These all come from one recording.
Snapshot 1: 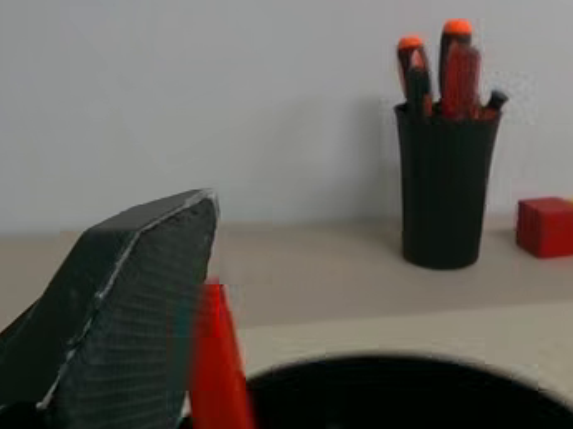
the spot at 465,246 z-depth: 499 mm.
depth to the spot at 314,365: 174 mm.
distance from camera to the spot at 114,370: 70 mm.
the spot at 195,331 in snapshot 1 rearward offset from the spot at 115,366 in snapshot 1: 26 mm.
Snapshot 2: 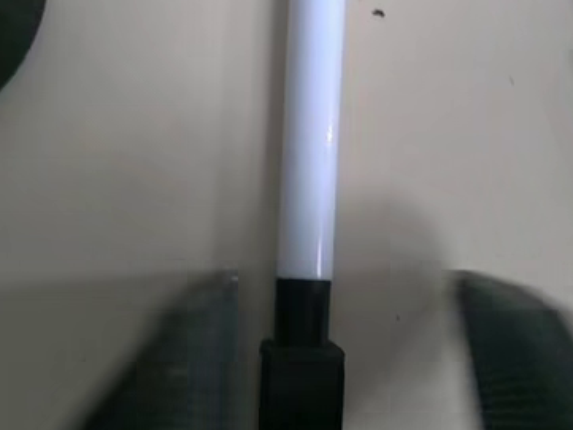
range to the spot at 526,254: 111 mm.
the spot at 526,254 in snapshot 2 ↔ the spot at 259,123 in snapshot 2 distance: 53 mm.
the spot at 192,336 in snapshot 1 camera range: 95 mm.
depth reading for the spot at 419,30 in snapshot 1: 549 mm.
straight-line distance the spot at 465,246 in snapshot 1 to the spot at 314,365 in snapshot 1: 351 mm.
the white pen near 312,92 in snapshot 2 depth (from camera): 102 mm.
